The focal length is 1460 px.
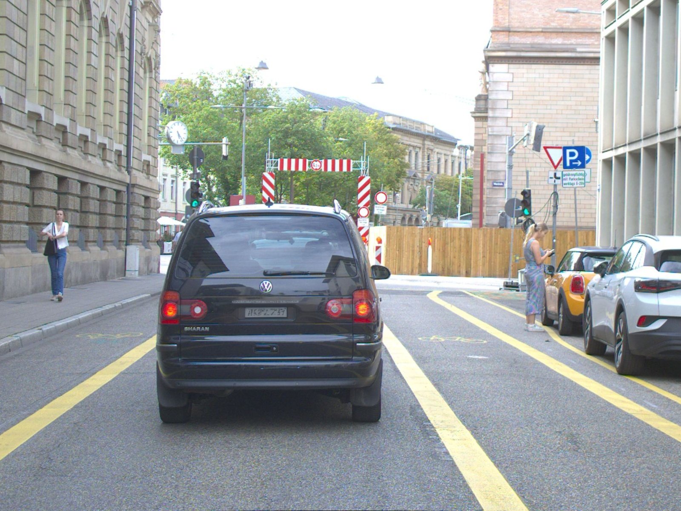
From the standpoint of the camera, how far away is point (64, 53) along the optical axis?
33386 millimetres

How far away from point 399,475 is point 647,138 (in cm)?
3254

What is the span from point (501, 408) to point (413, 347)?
20.0 feet

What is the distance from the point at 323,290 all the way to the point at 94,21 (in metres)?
29.8

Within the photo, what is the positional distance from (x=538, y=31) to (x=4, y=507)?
58.0 meters

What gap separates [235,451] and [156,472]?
0.96 metres

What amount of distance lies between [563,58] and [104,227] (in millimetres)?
30124

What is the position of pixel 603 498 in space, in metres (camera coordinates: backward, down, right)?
(-8.65, 1.43, 1.56)

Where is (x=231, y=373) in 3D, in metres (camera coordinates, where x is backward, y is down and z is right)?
(-10.54, 0.85, -0.79)

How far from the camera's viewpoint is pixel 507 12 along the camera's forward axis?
63.9 m

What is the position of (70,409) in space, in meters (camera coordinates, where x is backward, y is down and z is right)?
(-12.67, 1.33, -2.35)

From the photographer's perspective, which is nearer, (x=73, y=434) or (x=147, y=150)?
(x=73, y=434)

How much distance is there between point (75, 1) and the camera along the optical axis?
117 ft

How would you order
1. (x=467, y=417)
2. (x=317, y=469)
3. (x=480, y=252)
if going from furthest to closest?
1. (x=480, y=252)
2. (x=467, y=417)
3. (x=317, y=469)

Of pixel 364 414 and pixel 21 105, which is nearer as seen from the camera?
pixel 364 414

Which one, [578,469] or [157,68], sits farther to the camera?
[157,68]

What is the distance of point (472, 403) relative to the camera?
13271 mm

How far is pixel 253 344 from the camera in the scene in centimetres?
1059

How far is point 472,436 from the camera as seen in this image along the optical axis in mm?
11037

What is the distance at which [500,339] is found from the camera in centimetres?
2170

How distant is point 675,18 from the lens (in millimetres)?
36368

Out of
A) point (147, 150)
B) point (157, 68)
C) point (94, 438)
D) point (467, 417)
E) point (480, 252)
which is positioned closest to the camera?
point (94, 438)

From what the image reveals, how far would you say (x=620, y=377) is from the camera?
16455 millimetres
